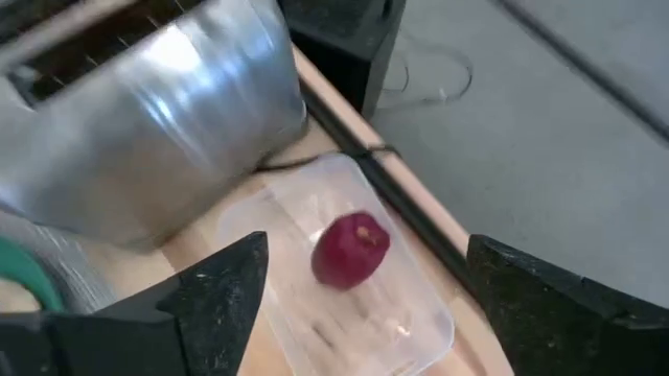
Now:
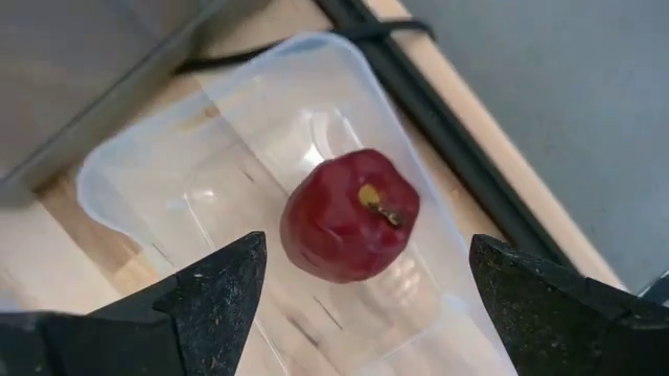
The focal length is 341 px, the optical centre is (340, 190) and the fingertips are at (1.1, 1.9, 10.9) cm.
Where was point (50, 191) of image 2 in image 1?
[168, 243]
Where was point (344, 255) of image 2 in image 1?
[348, 265]
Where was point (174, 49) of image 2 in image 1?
[254, 162]
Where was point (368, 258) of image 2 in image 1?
[362, 266]
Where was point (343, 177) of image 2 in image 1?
[348, 222]
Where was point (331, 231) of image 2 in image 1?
[342, 251]
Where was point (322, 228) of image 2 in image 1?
[337, 250]
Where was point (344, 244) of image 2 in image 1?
[348, 258]
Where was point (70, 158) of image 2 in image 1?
[181, 224]
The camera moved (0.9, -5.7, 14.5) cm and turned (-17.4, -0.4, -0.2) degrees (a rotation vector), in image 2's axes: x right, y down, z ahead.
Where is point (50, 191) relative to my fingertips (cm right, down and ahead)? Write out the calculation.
Same point in image 1: (168, 243)
Lens distortion: small
Corrected for the turn = (168, 243) rotated by (17.4, 0.4, 0.2) degrees = (171, 138)
Parallax in x = 171 - 50 = 121 px
Pixels from centre = 171 - 340 = -169 px
Depth = (focal length * move right - pixels from centre * move ahead) / parallax = (341 * 0.9 - (-169) * 14.5) / 121 = (306.9 - (-2450.5)) / 121 = 2757.4 / 121 = 22.8 cm
Right of the camera ≈ -19.7 cm
Down from the camera ≈ 0.1 cm
From the fingertips = (right, down, depth) - fingertips = (-19.7, 0.1, 22.8) - (1.1, 1.9, 10.9) = (-20.8, -1.8, 11.9) cm
Would closing now pinch that exact spot? no
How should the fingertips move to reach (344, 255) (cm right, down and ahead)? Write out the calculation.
Same point in image 1: (348, 265)
Lens distortion: small
Corrected for the turn = (348, 265) rotated by (17.4, 0.4, 0.2) degrees = (350, 160)
Parallax in y = 160 - 255 = -95 px
Pixels from centre = 160 - 190 = -30 px
Depth = (focal length * move down - pixels from centre * move ahead) / parallax = (341 * (-5.7) - (-30) * 14.5) / (-95) = (-1943.7 - (-435)) / (-95) = -1508.7 / (-95) = 15.9 cm
Right of the camera = (x - centre x) * depth / focal length = (344 - 340) * 15.9 / 341 = 0.2 cm
Down from the camera = (y - centre y) * depth / focal length = (255 - 190) * 15.9 / 341 = 3.0 cm
From the fingertips = (right, down, depth) - fingertips = (0.2, 3.0, 15.9) - (1.1, 1.9, 10.9) = (-0.9, 1.1, 5.0) cm
Would closing now pinch that exact spot? no
